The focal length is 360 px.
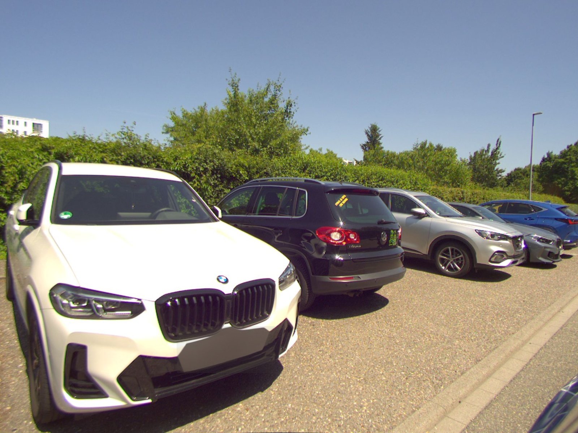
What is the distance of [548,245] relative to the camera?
27.9 ft

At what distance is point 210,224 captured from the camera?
3.40m

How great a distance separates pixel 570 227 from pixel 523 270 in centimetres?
402

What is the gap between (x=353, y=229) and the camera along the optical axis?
4.24m

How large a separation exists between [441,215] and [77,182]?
646 cm

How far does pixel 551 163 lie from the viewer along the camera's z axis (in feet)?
249

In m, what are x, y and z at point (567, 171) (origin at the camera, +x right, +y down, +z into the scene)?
(58.24, -9.01, 75.62)

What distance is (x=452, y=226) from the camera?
7084mm

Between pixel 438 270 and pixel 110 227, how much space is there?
257 inches

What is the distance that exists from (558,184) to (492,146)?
58246 millimetres

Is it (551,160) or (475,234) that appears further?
(551,160)

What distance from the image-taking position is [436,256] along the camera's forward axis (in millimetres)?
7342

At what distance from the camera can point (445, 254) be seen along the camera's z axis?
746 centimetres

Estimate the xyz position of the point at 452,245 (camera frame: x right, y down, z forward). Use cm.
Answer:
(320, 55, 707)

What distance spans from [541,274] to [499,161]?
25.8m

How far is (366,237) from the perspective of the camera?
430 centimetres

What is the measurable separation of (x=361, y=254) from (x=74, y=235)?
2881mm

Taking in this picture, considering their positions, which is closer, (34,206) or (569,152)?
(34,206)

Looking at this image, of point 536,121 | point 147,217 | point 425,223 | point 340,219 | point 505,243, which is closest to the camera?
point 147,217

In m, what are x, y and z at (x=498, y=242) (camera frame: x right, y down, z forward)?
(3.83, 0.45, 6.61)

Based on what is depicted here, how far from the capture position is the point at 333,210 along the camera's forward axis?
4.28 meters

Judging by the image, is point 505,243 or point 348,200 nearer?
point 348,200

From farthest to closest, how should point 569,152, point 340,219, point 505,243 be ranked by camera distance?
point 569,152
point 505,243
point 340,219
